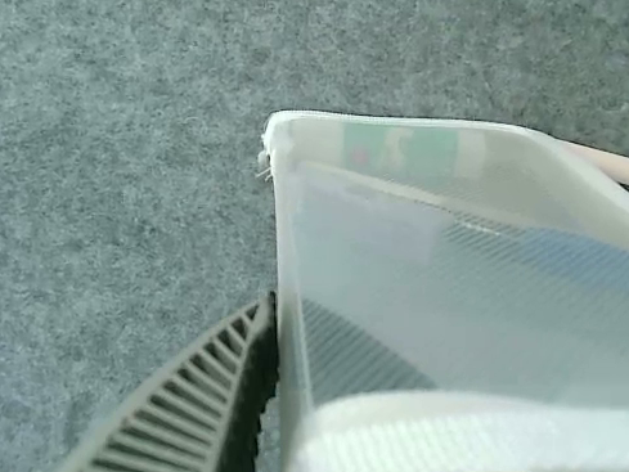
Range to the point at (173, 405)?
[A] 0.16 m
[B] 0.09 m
B
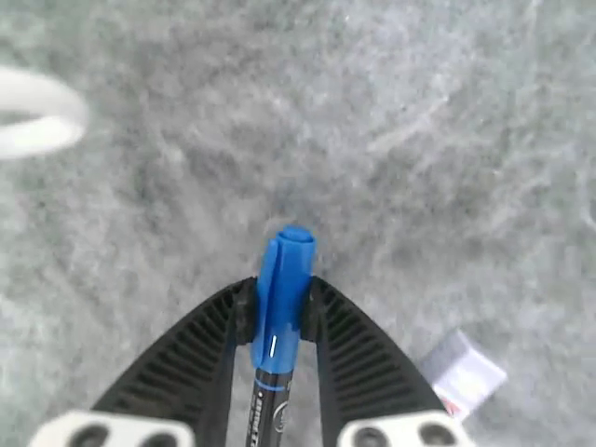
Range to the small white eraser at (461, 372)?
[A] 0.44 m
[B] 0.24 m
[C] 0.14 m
C
